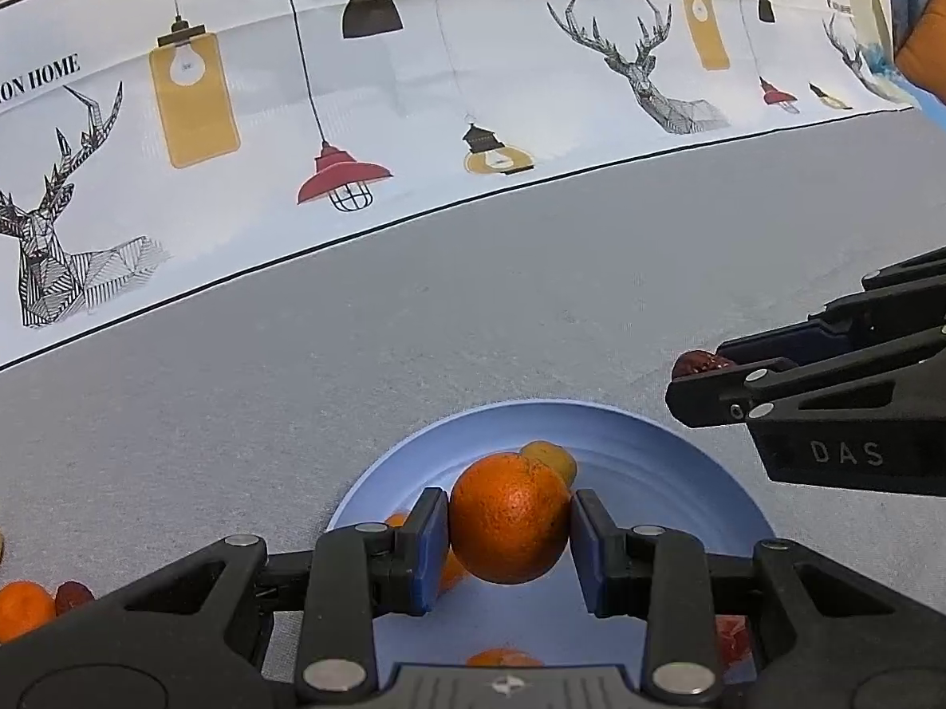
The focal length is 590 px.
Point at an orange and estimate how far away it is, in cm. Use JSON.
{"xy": [510, 518], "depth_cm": 14.1}
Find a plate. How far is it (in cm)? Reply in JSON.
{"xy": [658, 465], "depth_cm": 27.6}
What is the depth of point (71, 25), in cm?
31.6
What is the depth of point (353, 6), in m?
0.439
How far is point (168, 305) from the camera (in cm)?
34.6
